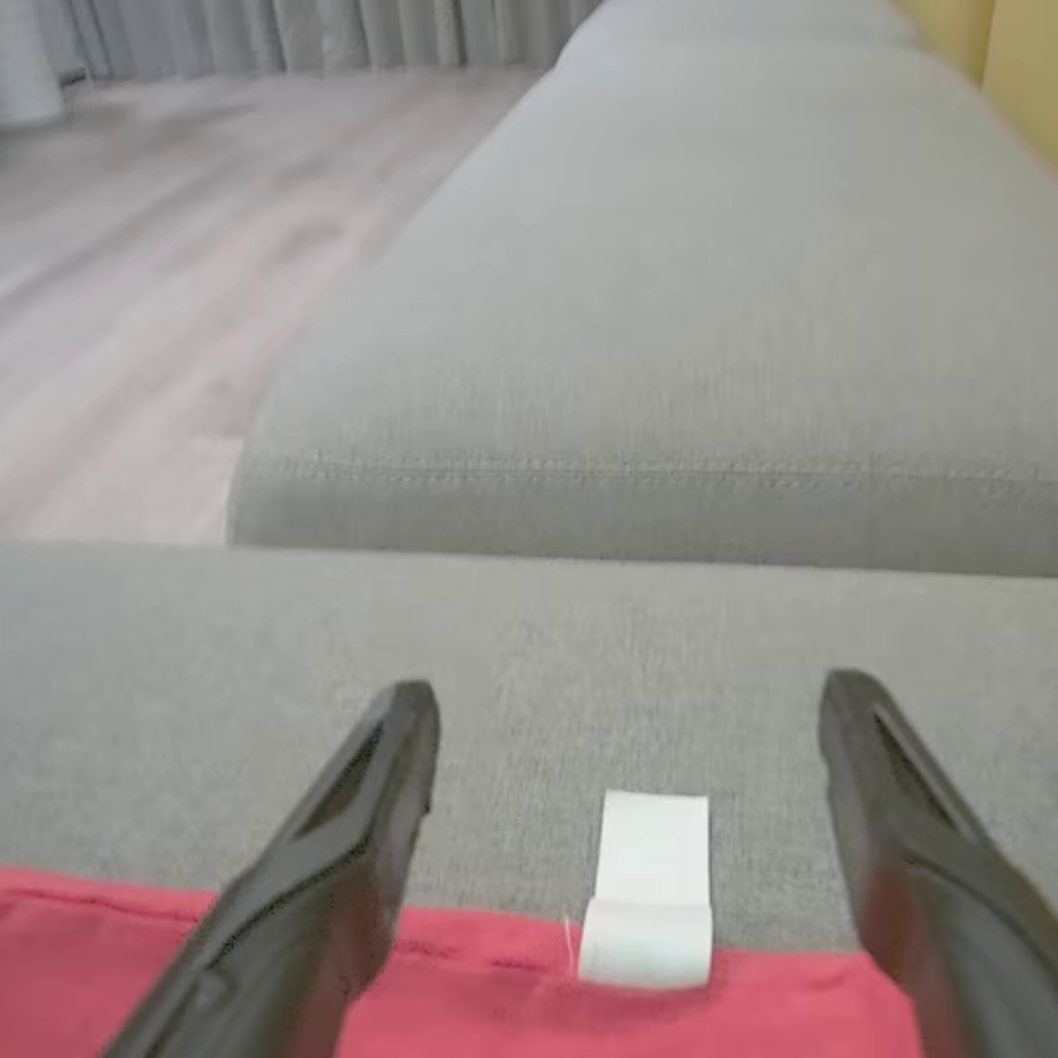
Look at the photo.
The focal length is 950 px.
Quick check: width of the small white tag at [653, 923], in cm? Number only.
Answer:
2.4
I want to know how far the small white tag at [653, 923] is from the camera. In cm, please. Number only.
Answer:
19.0
